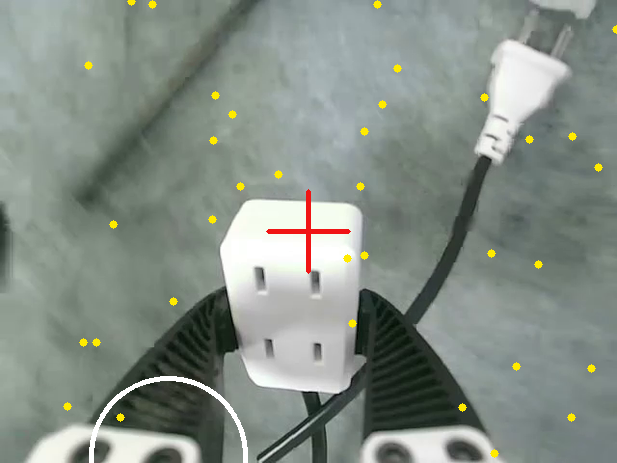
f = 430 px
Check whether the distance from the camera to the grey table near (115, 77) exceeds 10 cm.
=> yes
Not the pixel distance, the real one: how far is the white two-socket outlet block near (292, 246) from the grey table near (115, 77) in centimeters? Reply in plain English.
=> The distance is about 12.2 cm.
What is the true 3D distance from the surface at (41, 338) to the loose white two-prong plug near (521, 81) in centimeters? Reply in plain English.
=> About 22.3 cm.
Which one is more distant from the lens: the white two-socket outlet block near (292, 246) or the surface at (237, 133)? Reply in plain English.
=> I'd go with the surface at (237, 133).
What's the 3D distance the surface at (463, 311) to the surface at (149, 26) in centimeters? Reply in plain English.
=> Approximately 16.7 cm.
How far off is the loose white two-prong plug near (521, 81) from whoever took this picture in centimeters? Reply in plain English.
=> It's 15.1 cm away.
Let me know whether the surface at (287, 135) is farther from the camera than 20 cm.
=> no
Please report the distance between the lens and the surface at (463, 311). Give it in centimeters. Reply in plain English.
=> Its depth is about 17.4 cm.
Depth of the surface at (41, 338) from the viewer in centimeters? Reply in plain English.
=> 19.6 cm.
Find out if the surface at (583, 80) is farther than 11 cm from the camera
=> yes
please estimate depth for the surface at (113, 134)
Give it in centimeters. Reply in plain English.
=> Roughly 17.9 cm from the viewpoint.
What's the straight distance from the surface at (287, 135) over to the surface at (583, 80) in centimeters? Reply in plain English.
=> Approximately 11.1 cm.
